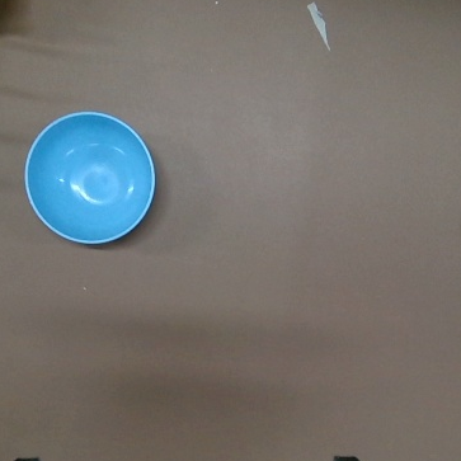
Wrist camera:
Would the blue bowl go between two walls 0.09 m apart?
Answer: Nope.
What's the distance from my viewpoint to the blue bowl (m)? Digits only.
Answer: 0.546
